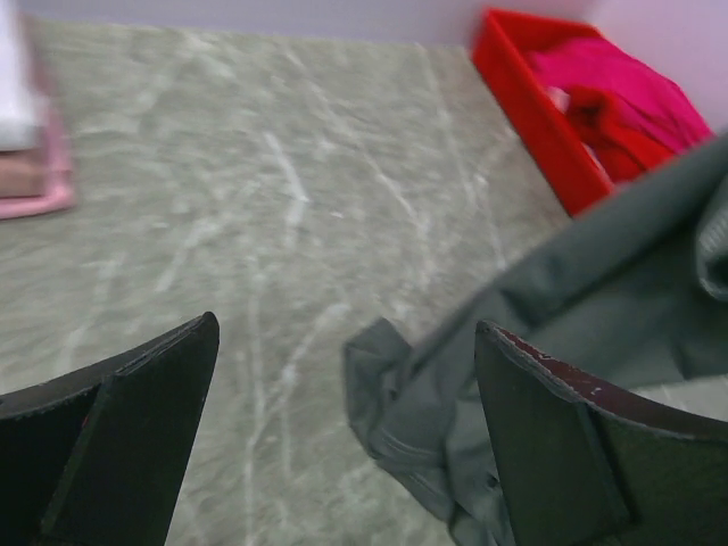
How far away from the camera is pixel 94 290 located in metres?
0.36

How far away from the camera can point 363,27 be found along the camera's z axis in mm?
644

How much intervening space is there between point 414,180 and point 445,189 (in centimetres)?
4.4

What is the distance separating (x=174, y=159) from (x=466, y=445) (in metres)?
0.38

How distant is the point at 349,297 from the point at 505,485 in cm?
33.1

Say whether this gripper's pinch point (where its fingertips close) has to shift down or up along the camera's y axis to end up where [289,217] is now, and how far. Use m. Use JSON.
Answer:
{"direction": "up", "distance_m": 0.077}

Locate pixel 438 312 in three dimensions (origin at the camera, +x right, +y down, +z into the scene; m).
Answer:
(0.081, 0.038, 0.473)

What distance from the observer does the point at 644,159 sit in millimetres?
601

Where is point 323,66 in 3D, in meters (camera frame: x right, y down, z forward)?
(-0.052, -0.280, 0.593)

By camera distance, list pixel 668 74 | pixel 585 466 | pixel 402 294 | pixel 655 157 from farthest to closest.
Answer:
pixel 668 74, pixel 655 157, pixel 402 294, pixel 585 466

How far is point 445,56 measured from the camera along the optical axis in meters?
0.72

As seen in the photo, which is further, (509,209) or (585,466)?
(509,209)

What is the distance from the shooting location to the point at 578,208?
62.3cm

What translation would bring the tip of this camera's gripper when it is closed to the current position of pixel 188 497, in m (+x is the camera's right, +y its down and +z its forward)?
(-0.119, 0.141, 0.166)

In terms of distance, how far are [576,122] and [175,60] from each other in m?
0.53

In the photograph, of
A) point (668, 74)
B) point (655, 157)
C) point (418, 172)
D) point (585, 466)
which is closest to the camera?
point (585, 466)

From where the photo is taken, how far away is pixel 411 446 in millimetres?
368

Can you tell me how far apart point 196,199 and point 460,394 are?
0.991 feet

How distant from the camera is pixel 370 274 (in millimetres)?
462

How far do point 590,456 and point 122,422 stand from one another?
0.294 feet

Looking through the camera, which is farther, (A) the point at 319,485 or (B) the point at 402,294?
(B) the point at 402,294

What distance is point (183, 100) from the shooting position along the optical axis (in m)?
0.48

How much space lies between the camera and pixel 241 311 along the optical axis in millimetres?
394

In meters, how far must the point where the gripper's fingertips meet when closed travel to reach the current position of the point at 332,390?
0.26

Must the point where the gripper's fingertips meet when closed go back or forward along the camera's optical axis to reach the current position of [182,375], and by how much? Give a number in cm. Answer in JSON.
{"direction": "back", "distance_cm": 2.8}

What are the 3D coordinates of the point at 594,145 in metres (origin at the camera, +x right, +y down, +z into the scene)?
(0.323, -0.182, 0.615)

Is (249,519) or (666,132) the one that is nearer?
(249,519)
